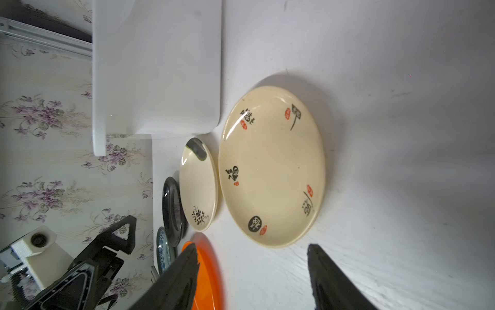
### What about the small cream plate near column 198, row 182, within 160 mm of the jaw tips?
(A) No
(B) Yes
(A)

### Relative to my fingertips, how far to the side is the black plate near column 174, row 218?
(A) 188 mm right
(B) 188 mm left
(B)

### Ignoring left-right and up-down, how far ahead of the fingers along the gripper's pointing direction is the black plate near column 174, row 218?
(A) 136 mm
(B) 71 mm
(C) 260 mm
(D) 37 mm
(C)

